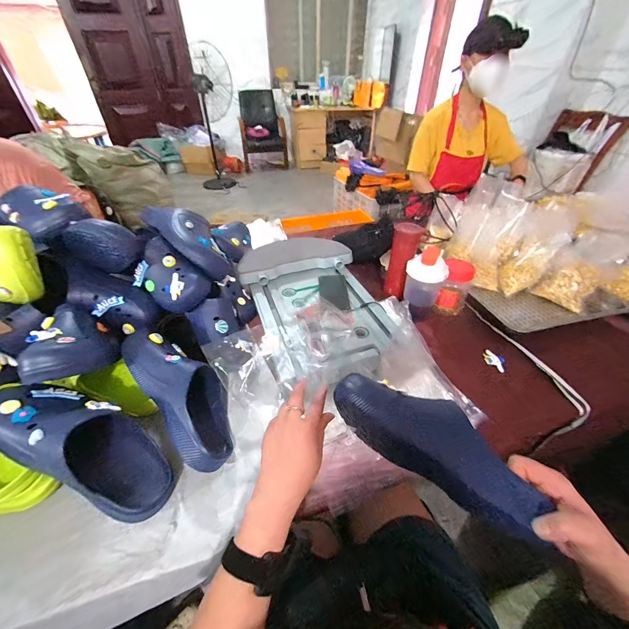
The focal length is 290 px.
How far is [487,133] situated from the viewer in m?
1.403

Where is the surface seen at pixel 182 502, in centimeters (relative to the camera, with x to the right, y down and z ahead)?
(-21.8, 30.9, 48.0)

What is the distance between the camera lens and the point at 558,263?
97.6 cm

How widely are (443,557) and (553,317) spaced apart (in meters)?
0.728

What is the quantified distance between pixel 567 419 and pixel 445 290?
38.1 cm

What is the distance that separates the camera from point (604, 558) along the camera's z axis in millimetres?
278

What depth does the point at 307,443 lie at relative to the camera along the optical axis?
352mm

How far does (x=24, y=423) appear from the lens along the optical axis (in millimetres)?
432

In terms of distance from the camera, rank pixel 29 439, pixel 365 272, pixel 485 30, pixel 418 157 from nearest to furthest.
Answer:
1. pixel 29 439
2. pixel 365 272
3. pixel 485 30
4. pixel 418 157

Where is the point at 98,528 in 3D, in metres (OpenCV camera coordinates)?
(-0.337, 0.334, 0.454)

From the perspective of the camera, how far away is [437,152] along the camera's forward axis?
141.1cm

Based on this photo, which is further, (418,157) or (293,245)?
(418,157)

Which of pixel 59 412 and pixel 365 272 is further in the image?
pixel 365 272

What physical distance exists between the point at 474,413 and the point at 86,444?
2.122ft

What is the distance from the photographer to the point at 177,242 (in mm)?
645

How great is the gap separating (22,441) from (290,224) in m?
1.836

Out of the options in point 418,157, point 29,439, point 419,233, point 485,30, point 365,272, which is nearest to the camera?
point 29,439

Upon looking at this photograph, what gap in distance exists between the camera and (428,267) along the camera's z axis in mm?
701

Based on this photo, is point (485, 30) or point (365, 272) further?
point (485, 30)

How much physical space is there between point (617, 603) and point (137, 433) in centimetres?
63.7

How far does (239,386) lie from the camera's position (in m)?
0.552

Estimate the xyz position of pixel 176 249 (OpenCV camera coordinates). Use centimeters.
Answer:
(-30.3, -14.4, 64.1)

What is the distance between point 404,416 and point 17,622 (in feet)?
1.914
